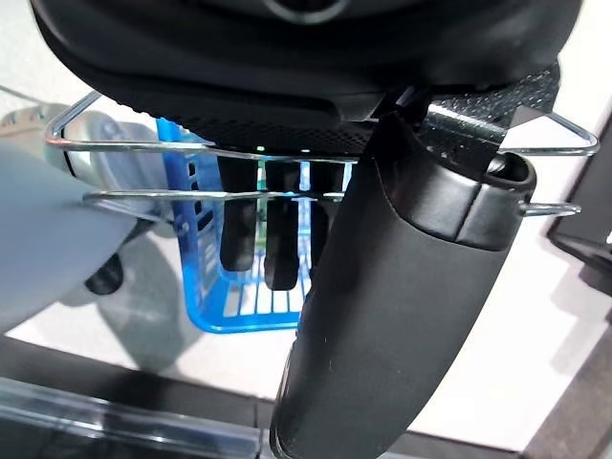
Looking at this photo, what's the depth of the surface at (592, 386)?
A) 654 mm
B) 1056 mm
A
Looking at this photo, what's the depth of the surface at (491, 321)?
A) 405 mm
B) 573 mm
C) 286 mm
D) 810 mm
B
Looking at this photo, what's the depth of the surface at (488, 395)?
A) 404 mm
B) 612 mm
B
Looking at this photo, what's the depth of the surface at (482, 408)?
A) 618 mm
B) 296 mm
A
